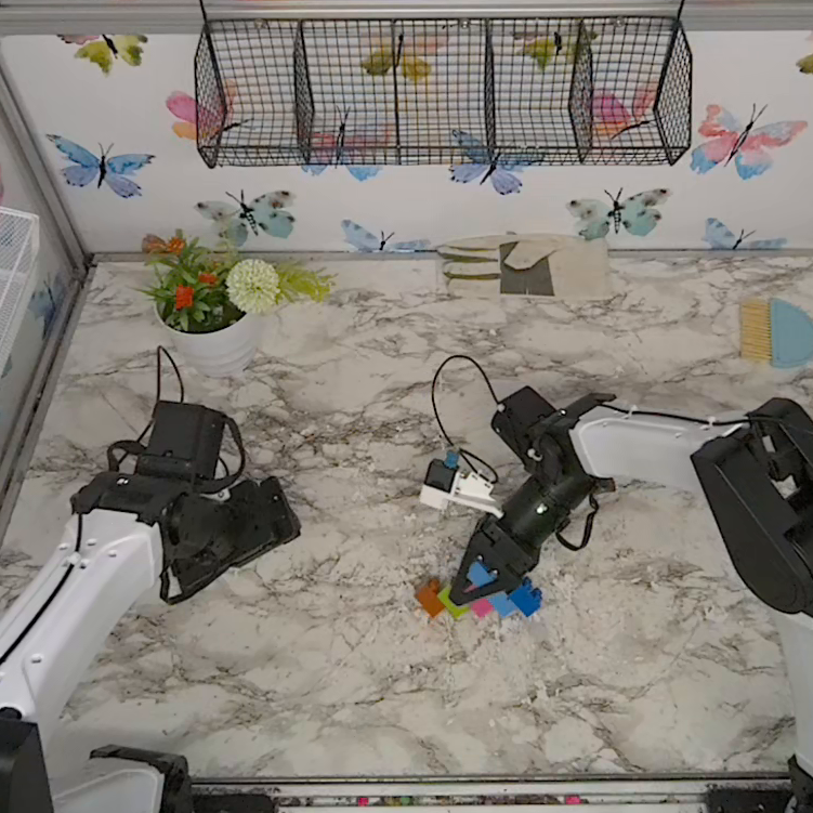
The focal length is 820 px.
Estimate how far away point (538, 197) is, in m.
1.202
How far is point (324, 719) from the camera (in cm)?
82.8
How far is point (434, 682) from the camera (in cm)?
84.9
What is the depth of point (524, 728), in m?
0.820
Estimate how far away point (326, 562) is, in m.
0.931
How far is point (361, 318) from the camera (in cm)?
116.6
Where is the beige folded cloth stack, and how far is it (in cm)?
(572, 266), 122.6 cm
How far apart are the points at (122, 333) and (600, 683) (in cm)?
77.1
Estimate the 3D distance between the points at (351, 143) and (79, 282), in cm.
49.0
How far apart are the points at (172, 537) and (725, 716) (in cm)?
58.7
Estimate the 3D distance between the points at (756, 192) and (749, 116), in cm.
12.7
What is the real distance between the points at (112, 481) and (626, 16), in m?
0.743
